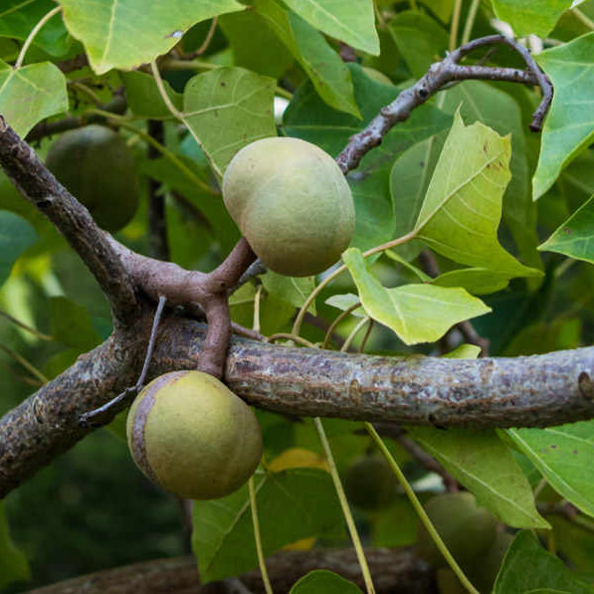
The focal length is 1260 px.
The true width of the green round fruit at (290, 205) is five centimetres.
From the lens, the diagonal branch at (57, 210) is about forty-six centimetres away.
